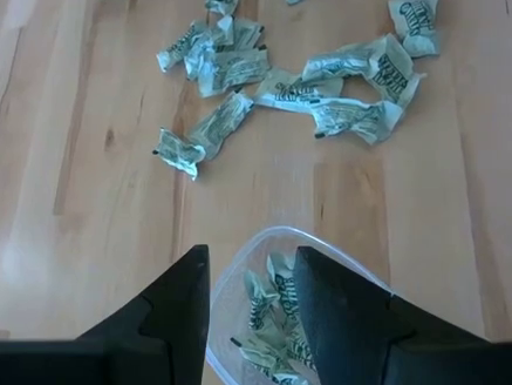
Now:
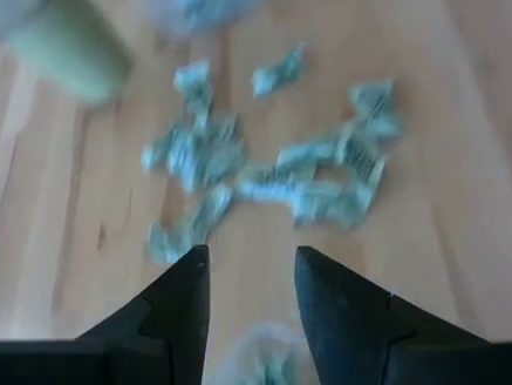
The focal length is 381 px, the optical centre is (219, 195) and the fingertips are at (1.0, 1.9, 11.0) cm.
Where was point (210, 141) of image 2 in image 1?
[232, 46]
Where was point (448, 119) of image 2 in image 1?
[493, 40]
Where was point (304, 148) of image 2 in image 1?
[332, 61]
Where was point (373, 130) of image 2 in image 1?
[410, 46]
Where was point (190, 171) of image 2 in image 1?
[209, 76]
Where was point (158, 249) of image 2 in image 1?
[169, 156]
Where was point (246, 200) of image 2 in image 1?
[267, 110]
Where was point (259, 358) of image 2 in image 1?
[269, 257]
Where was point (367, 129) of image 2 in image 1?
[404, 44]
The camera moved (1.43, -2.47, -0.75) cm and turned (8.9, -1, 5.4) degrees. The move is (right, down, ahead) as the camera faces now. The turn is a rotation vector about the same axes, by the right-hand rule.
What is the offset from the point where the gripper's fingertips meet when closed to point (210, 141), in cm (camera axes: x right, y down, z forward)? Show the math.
In image 1: (232, 46)
Lens distortion: small
Corrected for the turn = (232, 46) rotated by (-8.9, 1, -5.4) degrees = (227, 110)
Parallax in y = 110 − 141 = -31 px
Pixels from centre = 110 − 195 = -85 px
Depth = (focal length × move down − pixels from centre × move ahead) / parallax = (381 × (-2.47) − (-85) × (-0.75)) / (-31) = (-941.07 − 63.75) / (-31) = -1004.82 / (-31) = 32.4 cm
Right of the camera = (x − centre x) × depth / focal length = (210 − 219) × 32.4 / 381 = -0.8 cm
Down from the camera = (y − centre y) × depth / focal length = (141 − 195) × 32.4 / 381 = -4.6 cm
From the fingertips = (right, down, depth) − fingertips = (-0.8, -4.6, 32.4) − (1.0, 1.9, 11.0) = (-1.8, -6.5, 21.4) cm
Between the fingers? no
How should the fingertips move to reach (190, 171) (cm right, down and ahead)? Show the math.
In image 1: (209, 76)
Lens distortion: small
Corrected for the turn = (209, 76) rotated by (-8.9, 1, -5.4) degrees = (208, 139)
Parallax in y = 139 − 171 = -32 px
Pixels from centre = 139 − 195 = -56 px
Depth = (focal length × move down − pixels from centre × move ahead) / parallax = (381 × (-2.47) − (-56) × (-0.75)) / (-32) = (-941.07 − 42) / (-32) = -983.07 / (-32) = 30.7 cm
Right of the camera = (x − centre x) × depth / focal length = (190 − 219) × 30.7 / 381 = -2.3 cm
Down from the camera = (y − centre y) × depth / focal length = (171 − 195) × 30.7 / 381 = -1.9 cm
From the fingertips = (right, down, depth) − fingertips = (-2.3, -1.9, 30.7) − (1.0, 1.9, 11.0) = (-3.3, -3.8, 19.7) cm
Between the fingers? no
